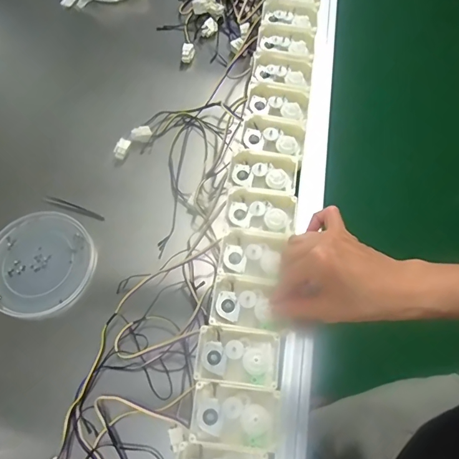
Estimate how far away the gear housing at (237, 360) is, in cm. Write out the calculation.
Opposite edges: (197, 351), (279, 360)
Physical size ≈ 7.9 cm
Apparent size = sqrt((279 - 197)^2 + (360 - 351)^2) = 82 px
Focal length ≈ 410 px
Depth = focal length * physical size / apparent size = 410 * 7.9 / 82 = 39.5 cm
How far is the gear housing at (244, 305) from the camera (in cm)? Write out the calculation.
Opposite edges: (208, 322), (279, 322)
Physical size ≈ 7.1 cm
Apparent size = 279 - 208 = 71 px
Depth = focal length * physical size / apparent size = 410 * 7.1 / 71 = 41.0 cm
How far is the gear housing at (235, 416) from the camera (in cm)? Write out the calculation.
Opposite edges: (192, 408), (279, 421)
Physical size ≈ 7.9 cm
Apparent size = sqrt((279 - 192)^2 + (421 - 408)^2) = 88 px
Depth = focal length * physical size / apparent size = 410 * 7.9 / 88 = 36.8 cm
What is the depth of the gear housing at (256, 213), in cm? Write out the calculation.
Opposite edges: (227, 205), (295, 214)
Physical size ≈ 7.8 cm
Apparent size = sqrt((295 - 227)^2 + (214 - 205)^2) = 69 px
Depth = focal length * physical size / apparent size = 410 * 7.8 / 69 = 46.3 cm
